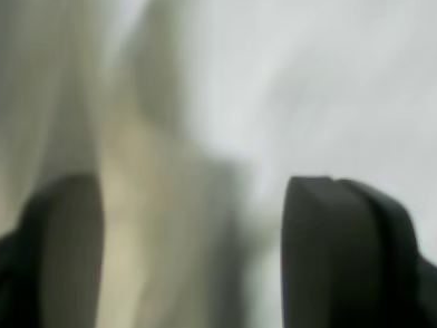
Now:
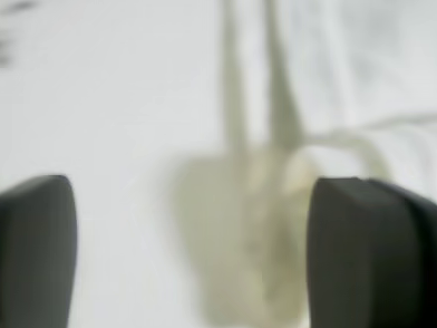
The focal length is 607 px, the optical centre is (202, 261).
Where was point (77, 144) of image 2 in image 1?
out of view
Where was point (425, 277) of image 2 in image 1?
on the gripper
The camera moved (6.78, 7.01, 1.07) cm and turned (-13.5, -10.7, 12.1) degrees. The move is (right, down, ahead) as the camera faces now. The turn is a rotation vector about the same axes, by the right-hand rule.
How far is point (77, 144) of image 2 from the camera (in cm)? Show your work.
In image 1: out of view, so can't triangulate
Depth by eye: about 14.6 cm
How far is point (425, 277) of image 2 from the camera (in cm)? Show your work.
In image 1: it moves with the camera, so can't triangulate
Depth by eye: about 8.3 cm
